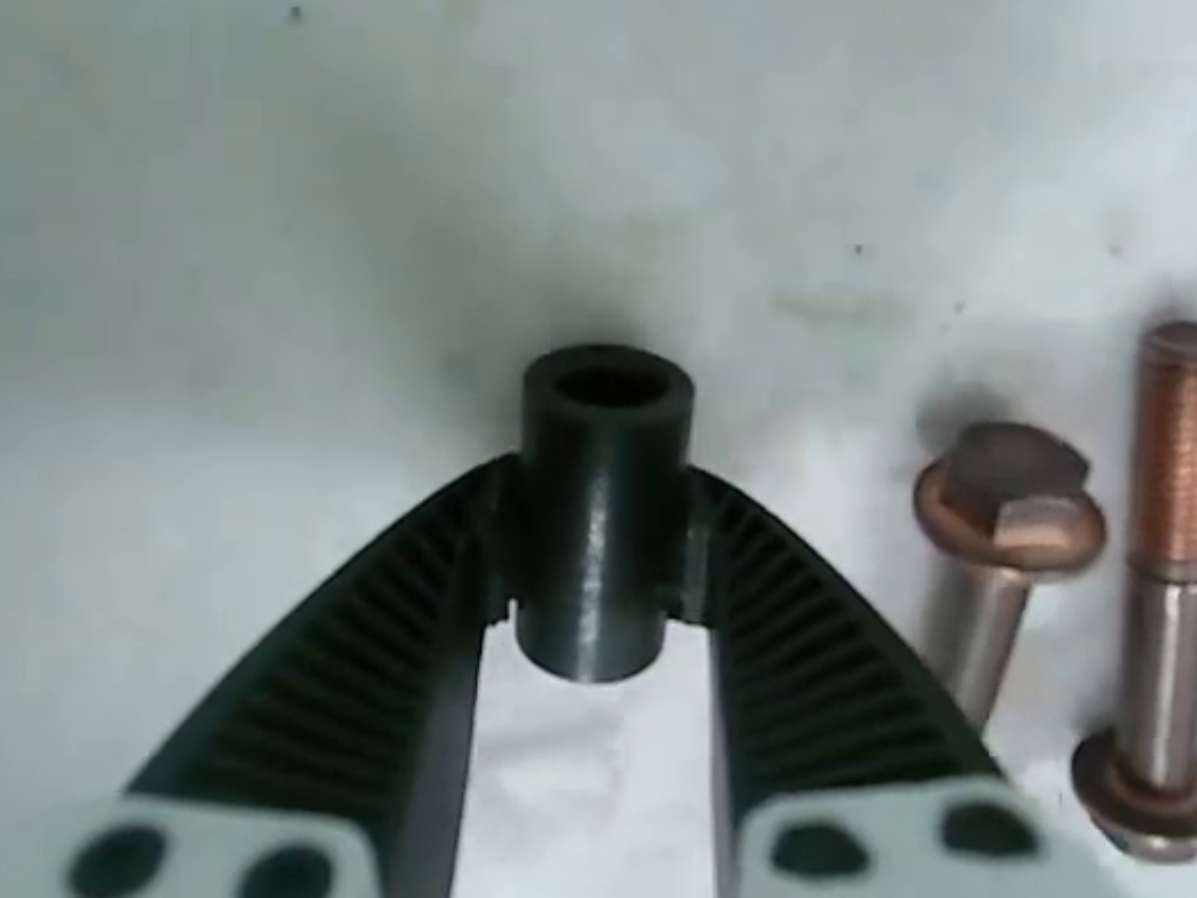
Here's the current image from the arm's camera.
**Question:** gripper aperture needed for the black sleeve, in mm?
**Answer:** 26 mm

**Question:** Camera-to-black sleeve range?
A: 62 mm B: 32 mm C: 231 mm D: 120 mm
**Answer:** D

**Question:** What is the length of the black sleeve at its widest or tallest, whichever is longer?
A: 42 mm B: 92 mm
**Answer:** A

